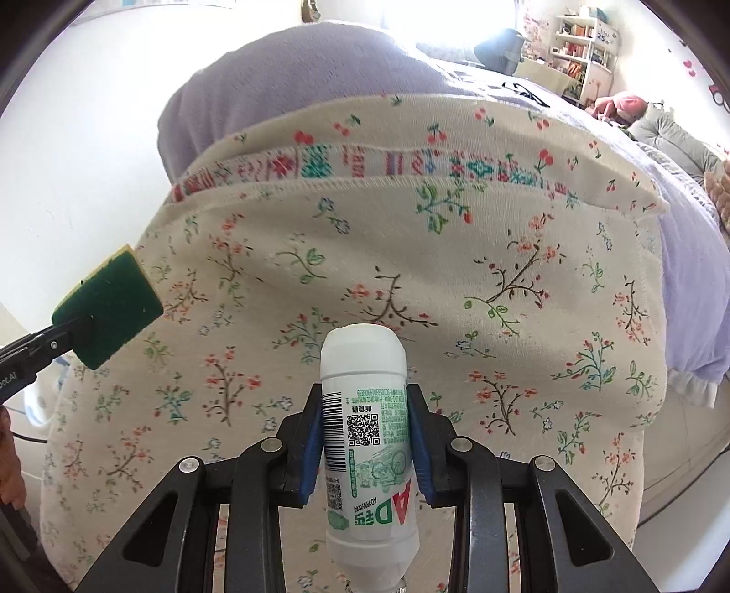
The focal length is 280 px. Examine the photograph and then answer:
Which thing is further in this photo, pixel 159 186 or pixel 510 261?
pixel 159 186

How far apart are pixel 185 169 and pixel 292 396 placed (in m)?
0.219

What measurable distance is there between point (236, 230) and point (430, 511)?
22.3 centimetres

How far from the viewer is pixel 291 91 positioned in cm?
12.6

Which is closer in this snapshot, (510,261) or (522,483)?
(522,483)

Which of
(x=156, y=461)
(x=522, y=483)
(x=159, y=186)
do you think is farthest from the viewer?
(x=159, y=186)

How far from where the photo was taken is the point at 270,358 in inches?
7.91

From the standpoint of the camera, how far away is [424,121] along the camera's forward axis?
122 millimetres

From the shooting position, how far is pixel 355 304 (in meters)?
0.159

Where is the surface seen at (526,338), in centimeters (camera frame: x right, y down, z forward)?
(9.0, 1.0, 14.1)

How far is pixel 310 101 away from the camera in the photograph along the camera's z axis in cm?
12.6

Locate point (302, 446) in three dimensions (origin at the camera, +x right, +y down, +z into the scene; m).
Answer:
(-0.019, 0.036, 0.075)

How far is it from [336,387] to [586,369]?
0.499ft

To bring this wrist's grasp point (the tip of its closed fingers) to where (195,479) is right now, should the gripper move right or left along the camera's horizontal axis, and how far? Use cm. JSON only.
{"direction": "left", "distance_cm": 4.7}

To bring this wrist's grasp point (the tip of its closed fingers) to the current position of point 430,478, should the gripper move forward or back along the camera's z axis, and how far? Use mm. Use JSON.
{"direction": "back", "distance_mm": 63}

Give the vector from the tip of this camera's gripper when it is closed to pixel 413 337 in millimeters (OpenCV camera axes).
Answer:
(26, -27, 32)

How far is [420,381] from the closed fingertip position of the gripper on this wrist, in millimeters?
72

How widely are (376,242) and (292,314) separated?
0.089 metres

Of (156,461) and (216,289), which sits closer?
(156,461)

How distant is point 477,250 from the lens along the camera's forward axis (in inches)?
5.74

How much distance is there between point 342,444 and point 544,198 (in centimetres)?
17.1

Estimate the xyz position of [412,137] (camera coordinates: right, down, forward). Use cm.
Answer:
(2.4, -9.8, 12.6)

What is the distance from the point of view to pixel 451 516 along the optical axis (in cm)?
14.1

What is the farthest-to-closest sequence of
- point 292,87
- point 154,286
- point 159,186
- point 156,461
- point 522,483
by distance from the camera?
1. point 159,186
2. point 154,286
3. point 156,461
4. point 292,87
5. point 522,483

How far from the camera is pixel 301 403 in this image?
0.183m

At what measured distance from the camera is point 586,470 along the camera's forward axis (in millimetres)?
146

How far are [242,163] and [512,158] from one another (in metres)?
0.170
